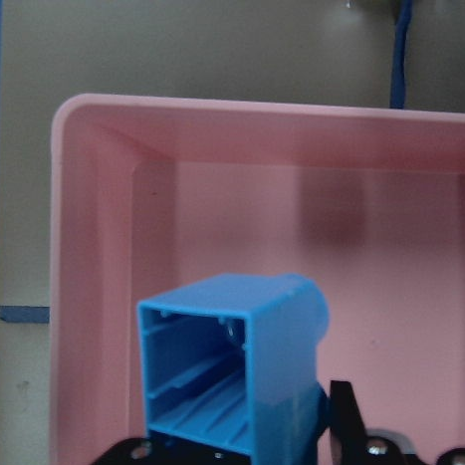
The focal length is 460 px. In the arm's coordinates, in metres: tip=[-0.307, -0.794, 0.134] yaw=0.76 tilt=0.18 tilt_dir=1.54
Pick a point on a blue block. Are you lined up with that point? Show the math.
Blue block: pixel (231, 373)
Spot straight below the gripper: (315, 406)
Error right in the image ≈ -0.028 m
Error up in the image ≈ 0.006 m
Image right, in the arm's axes = (cos(yaw), sin(yaw)) = (cos(0.76), sin(0.76)) = (0.725, 0.689)
Image up, in the arm's axes = (-sin(yaw), cos(yaw)) = (-0.689, 0.725)
Move = error right * image right + error up * image up = -0.028 * (0.725, 0.689) + 0.006 * (-0.689, 0.725) = (-0.024, -0.015) m
Goal = tip + move = (-0.307, -0.794) + (-0.024, -0.015) = (-0.331, -0.809) m
Distance to move = sqrt((-0.024)^2 + (-0.015)^2) = 0.028 m
Lined up (within 0.02 m)? 0.028 >= 0.02, so no
